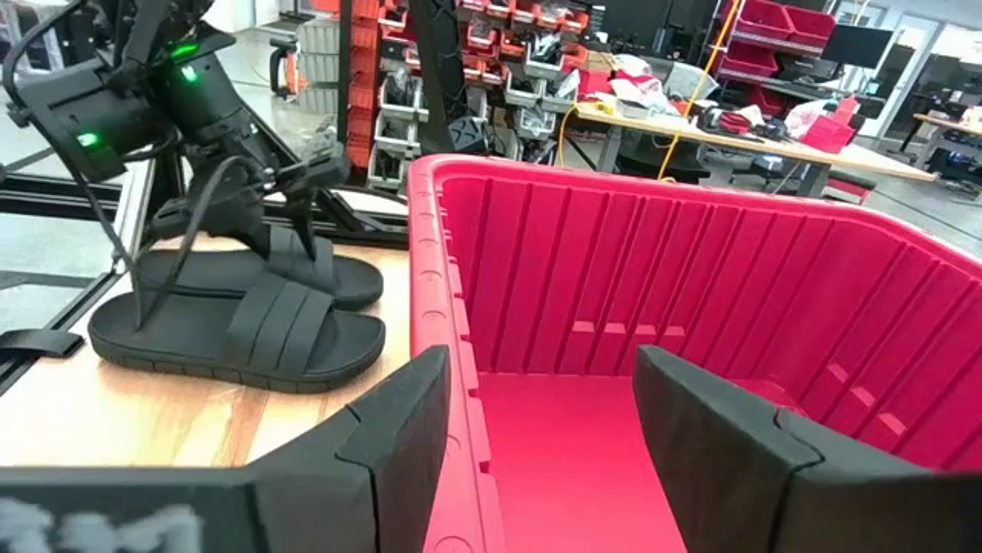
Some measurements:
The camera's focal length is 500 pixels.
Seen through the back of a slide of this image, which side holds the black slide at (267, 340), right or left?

right

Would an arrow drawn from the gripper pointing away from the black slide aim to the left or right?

right

